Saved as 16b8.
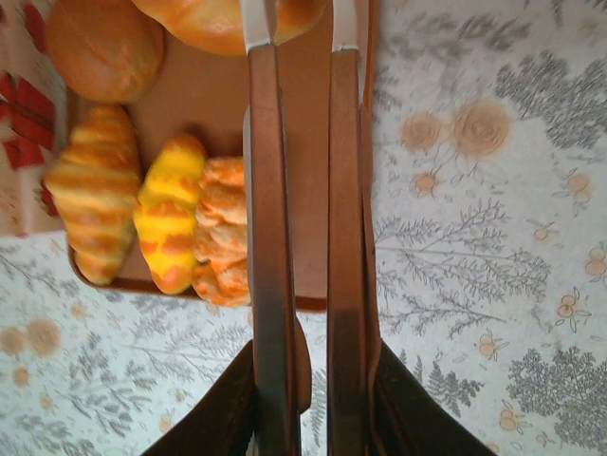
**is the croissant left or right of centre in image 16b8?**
left

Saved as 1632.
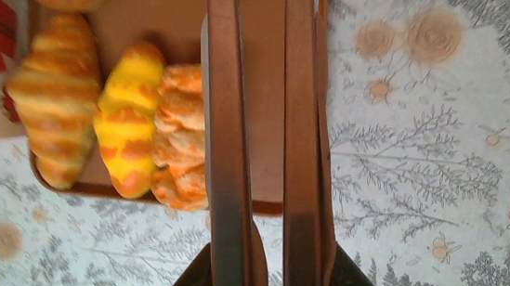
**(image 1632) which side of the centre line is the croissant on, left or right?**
left

